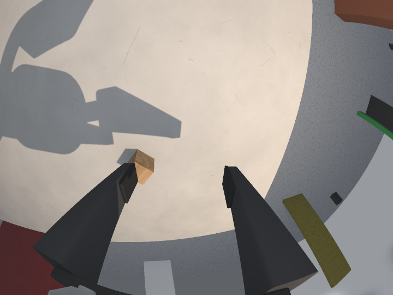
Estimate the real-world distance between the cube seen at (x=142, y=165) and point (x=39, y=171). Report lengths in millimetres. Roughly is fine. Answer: Just about 165 millimetres.
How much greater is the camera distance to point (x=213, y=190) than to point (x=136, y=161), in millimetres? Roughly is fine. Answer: That's about 71 millimetres.
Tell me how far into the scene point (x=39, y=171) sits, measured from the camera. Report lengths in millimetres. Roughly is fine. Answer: Maybe 137 millimetres.
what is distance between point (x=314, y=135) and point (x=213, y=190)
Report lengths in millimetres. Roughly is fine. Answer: Looks like 1334 millimetres.
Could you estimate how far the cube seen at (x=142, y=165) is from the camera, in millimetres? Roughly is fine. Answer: Somewhere near 139 millimetres.
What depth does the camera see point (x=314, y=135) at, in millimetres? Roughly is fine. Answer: Somewhere near 1092 millimetres.
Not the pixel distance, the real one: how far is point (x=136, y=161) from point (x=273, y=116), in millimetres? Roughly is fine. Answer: Just about 152 millimetres.
